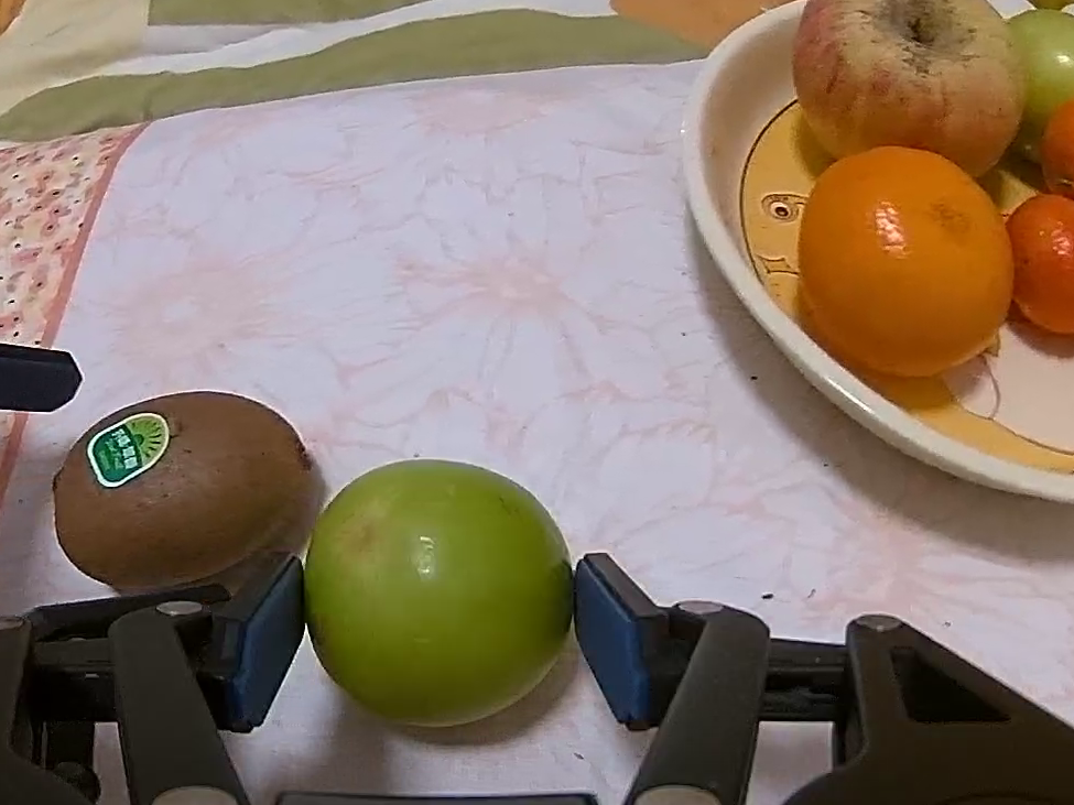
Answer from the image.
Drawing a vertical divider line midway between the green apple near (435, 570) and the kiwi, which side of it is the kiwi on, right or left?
left

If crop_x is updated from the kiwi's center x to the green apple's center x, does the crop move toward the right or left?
right

